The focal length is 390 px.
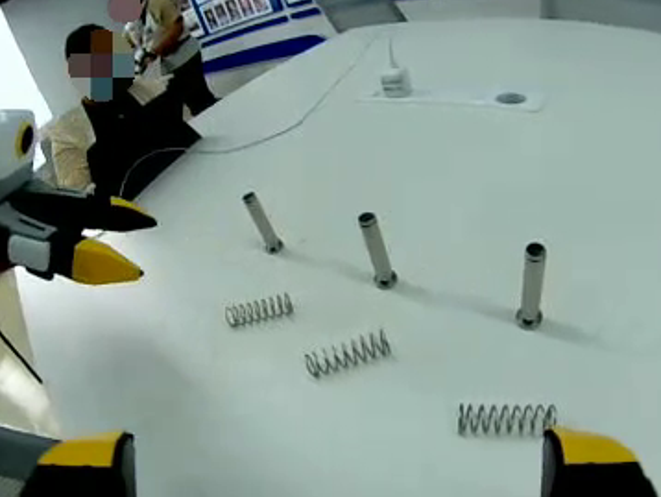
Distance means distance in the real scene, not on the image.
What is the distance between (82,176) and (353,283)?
1009 millimetres

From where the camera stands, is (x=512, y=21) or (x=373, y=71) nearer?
(x=373, y=71)

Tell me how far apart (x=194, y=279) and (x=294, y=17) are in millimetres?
2897

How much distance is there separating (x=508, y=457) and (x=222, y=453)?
0.535 feet

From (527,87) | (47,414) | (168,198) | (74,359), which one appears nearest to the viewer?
(74,359)

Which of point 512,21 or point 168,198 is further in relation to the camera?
point 512,21

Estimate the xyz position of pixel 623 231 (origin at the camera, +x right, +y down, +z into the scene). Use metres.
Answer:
(0.219, -0.014, 0.232)

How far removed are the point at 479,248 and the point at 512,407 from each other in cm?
12.6

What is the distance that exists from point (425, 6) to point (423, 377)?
2398 mm

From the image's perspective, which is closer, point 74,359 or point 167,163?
point 74,359

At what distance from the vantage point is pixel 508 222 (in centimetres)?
27.9

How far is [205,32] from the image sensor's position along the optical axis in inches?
129.93

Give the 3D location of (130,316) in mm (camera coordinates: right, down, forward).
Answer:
(-196, 66, 340)

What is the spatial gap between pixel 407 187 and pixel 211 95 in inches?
98.80

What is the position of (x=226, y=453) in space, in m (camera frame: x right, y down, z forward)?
(-0.064, 0.124, 0.207)

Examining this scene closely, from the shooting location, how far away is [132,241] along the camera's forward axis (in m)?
0.463

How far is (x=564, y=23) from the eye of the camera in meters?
0.704

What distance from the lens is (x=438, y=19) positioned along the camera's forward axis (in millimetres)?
1983

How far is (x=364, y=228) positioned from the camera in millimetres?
241

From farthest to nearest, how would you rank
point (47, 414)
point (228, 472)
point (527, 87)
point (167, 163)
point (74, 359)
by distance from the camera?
point (47, 414), point (167, 163), point (527, 87), point (74, 359), point (228, 472)

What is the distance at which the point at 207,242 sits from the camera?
1.289ft

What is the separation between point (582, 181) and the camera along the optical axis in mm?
285

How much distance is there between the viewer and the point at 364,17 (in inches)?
59.15
